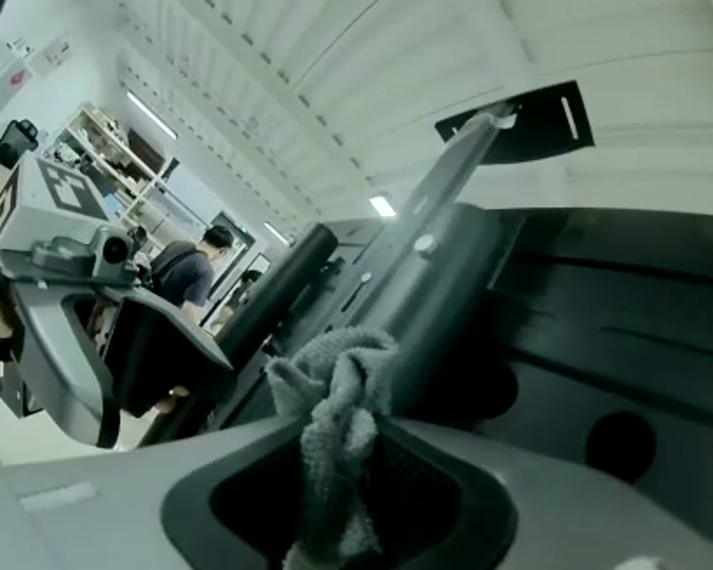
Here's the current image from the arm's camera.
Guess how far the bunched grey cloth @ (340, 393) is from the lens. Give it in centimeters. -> 9.8 centimeters
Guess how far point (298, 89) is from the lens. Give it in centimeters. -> 193.3 centimeters
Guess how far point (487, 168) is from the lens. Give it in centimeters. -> 159.9 centimeters
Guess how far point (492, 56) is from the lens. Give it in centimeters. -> 88.8 centimeters
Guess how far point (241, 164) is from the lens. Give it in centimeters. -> 397.7 centimeters
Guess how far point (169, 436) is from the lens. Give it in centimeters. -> 23.8 centimeters
